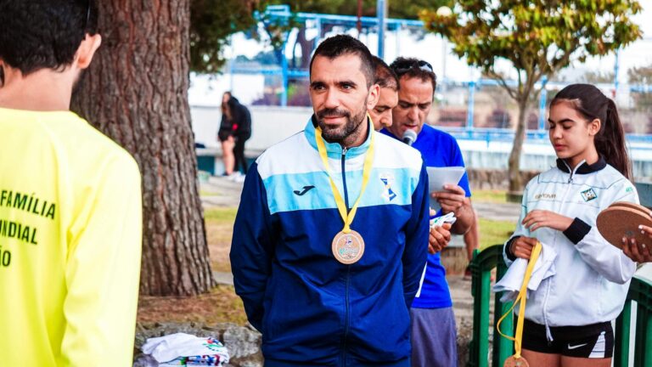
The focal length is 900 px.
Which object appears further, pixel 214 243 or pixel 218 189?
pixel 218 189

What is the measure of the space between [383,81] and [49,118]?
205 cm

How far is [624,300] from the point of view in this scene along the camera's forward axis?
3.75m

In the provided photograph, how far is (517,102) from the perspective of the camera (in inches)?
723

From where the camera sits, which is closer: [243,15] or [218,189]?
[243,15]

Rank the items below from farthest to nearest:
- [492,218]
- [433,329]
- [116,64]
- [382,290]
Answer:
[492,218] > [116,64] > [433,329] > [382,290]

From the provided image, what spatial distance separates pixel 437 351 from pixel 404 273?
722 millimetres

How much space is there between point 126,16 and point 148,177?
122 centimetres

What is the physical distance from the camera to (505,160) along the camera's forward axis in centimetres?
2106

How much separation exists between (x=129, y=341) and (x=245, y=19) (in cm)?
935

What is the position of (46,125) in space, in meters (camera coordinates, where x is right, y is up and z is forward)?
(-0.63, 0.13, 2.03)

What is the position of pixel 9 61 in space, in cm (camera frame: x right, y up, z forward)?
(-73, 28, 208)

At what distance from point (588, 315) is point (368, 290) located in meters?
1.15

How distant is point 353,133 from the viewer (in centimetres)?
305

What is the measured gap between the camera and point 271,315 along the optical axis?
2988mm

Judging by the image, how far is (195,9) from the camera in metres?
10.8

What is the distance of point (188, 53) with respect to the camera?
704 cm

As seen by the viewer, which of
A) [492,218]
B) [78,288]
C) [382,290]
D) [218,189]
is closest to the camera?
[78,288]

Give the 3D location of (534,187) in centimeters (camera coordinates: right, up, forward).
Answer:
(90, -2, 389)

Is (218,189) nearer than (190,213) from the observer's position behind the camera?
No

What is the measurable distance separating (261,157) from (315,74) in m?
0.34

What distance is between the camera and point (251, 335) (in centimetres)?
601

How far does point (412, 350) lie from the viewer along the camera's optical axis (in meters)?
3.84
